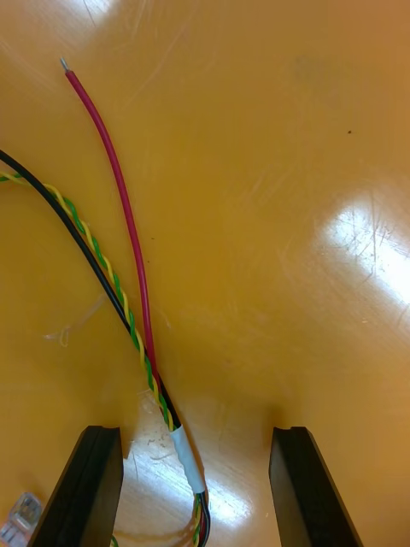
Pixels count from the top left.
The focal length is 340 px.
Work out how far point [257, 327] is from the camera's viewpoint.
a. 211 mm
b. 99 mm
b
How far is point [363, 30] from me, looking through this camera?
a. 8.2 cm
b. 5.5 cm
a
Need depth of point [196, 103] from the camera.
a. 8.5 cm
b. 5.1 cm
a
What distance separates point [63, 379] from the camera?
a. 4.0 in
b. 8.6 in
a
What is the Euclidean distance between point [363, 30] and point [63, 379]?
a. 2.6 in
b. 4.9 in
b
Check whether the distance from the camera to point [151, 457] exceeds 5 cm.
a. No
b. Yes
b
